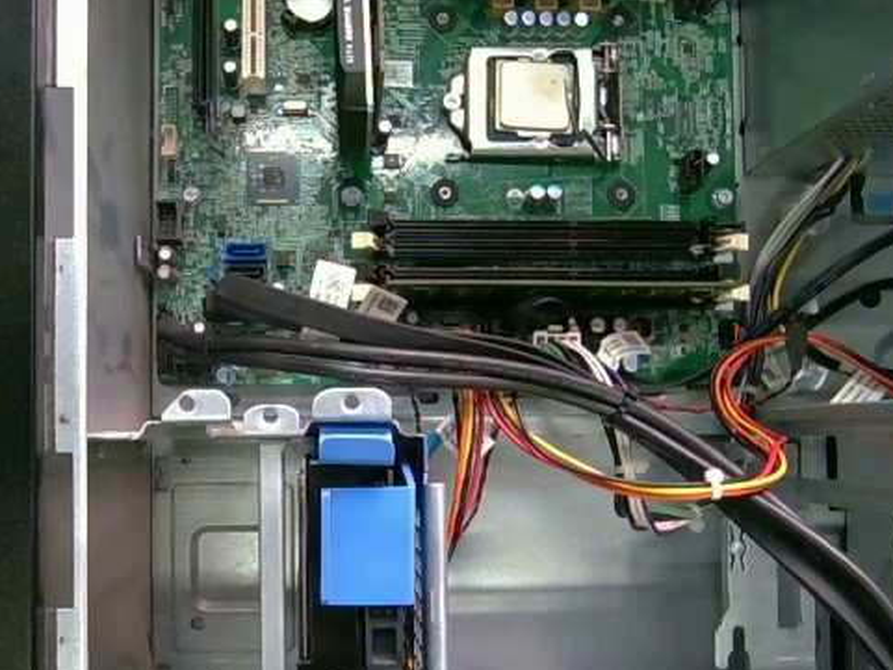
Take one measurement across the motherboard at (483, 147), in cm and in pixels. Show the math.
Actual size ≈ 24.6 cm
Edges: (155, 147), (736, 147)
Size in pixels = 736 − 155 = 581 px
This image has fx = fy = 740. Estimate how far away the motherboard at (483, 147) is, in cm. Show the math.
Depth = focal length × actual size / size in pixels = 740 × 24.6 / 581 = 31.3 cm
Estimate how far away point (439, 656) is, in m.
0.171
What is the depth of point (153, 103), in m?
0.304
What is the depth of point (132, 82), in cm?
27.8
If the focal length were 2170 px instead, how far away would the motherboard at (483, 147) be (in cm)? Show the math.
Depth = focal length × actual size / size in pixels = 2170 × 24.6 / 581 = 91.9 cm
